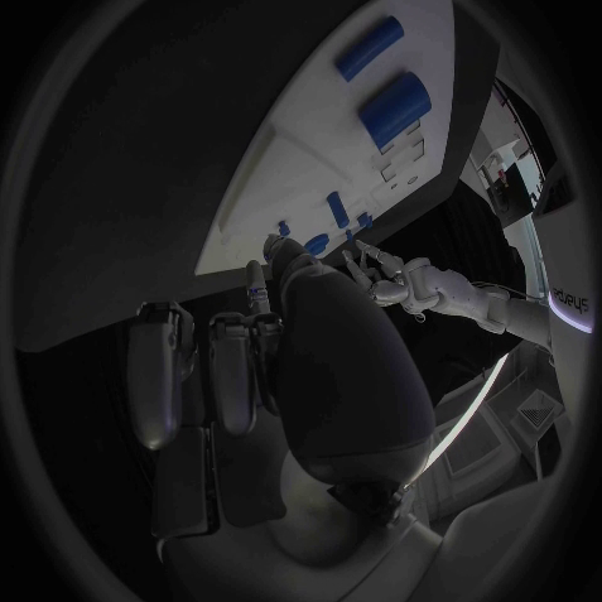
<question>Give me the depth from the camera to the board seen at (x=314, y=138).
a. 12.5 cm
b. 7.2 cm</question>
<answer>a</answer>
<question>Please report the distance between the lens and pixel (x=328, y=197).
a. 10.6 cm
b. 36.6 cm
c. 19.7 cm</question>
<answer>c</answer>
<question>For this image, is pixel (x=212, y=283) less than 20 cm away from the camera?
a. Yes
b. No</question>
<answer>b</answer>
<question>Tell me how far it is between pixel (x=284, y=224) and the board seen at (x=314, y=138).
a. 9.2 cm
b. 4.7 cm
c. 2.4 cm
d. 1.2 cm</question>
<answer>a</answer>
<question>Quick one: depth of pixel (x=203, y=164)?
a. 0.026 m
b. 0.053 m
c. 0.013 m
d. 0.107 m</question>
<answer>d</answer>
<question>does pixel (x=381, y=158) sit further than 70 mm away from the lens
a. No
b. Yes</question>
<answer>b</answer>
